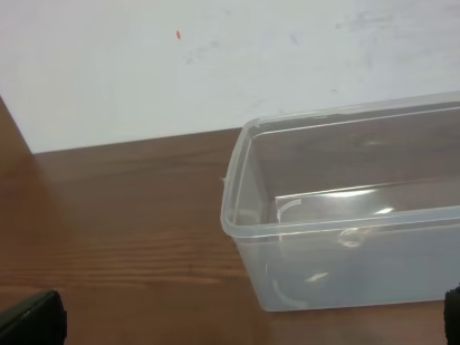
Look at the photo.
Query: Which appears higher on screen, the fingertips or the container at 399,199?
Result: The container at 399,199 is higher in the photo.
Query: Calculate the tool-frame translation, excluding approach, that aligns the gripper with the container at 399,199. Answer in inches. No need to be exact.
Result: Move the gripper 6 inches right and 5 inches down.
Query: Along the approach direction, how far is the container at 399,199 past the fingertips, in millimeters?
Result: About 269 millimeters.
